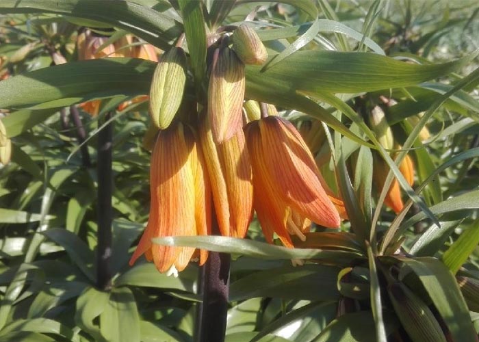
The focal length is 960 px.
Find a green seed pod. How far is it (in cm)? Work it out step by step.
Location: (167, 87)
Edge pixels: (159, 128), (176, 46)
Size in the image = √((176 - 159)² + (128 - 46)²) = 84 px
Actual size ≈ 3.4 cm
Depth = focal length × actual size / size in the image = 960 × 3.4 / 84 = 38.9 cm
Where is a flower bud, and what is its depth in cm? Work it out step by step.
Location: (226, 95)
Edge pixels: (224, 141), (228, 48)
Size in the image = √((228 - 224)² + (141 - 48)²) = 93 px
Actual size ≈ 3.8 cm
Depth = focal length × actual size / size in the image = 960 × 3.8 / 93 = 39.2 cm
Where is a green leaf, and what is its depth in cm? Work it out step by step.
Location: (252, 248)
Edge pixels: (152, 240), (359, 256)
Size in the image = √((359 - 152)² + (256 - 240)²) = 208 px
Actual size ≈ 8.2 cm
Depth = focal length × actual size / size in the image = 960 × 8.2 / 208 = 37.8 cm
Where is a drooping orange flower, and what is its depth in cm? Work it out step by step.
Location: (176, 198)
Edge pixels: (170, 269), (182, 124)
Size in the image = √((182 - 170)² + (269 - 124)²) = 145 px
Actual size ≈ 6.4 cm
Depth = focal length × actual size / size in the image = 960 × 6.4 / 145 = 42.4 cm
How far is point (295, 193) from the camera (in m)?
0.42
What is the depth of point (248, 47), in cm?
39.5
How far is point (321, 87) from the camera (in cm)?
40.1
